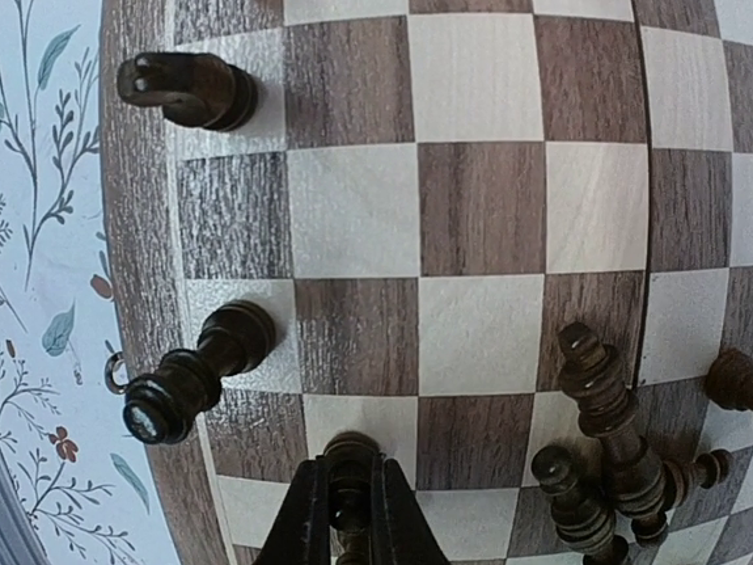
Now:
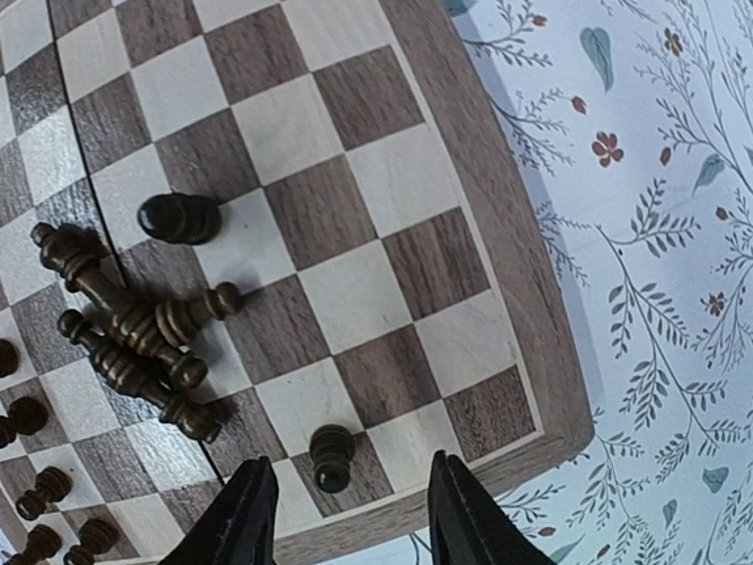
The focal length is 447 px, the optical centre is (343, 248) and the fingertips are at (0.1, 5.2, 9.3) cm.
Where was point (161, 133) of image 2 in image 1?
[740, 258]
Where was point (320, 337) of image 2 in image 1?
[733, 498]
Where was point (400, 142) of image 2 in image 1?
out of view
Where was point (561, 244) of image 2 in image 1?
out of view
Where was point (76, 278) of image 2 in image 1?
[619, 426]
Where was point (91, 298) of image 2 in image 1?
[605, 445]
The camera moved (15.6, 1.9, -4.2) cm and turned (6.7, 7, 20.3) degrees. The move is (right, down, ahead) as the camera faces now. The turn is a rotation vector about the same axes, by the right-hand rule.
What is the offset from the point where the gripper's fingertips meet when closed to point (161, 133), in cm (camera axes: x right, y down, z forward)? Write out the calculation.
Match in image 1: (740, 258)
Lens distortion: too large to triangulate
Depth by eye: about 14.4 cm
Right of the camera: about -6.4 cm
Down from the camera: about -4.0 cm
From the fingertips = (right, down, depth) - fingertips = (-6.4, -4.0, 14.4) - (0.1, 5.2, 9.3) = (-6.5, -9.2, 5.1) cm
Would closing now pinch that exact spot? no
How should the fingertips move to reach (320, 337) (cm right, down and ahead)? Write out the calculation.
Match in image 1: (733, 498)
Lens distortion: too large to triangulate
Depth by eye: about 14.8 cm
Right of the camera = (x - centre x) * depth / focal length = (320 - 343) * 14.8 / 447 = -0.8 cm
Down from the camera = (y - centre y) * depth / focal length = (337 - 248) * 14.8 / 447 = 2.9 cm
From the fingertips = (right, down, depth) - fingertips = (-0.8, 2.9, 14.8) - (0.1, 5.2, 9.3) = (-0.9, -2.3, 5.5) cm
Would closing now pinch that exact spot? no
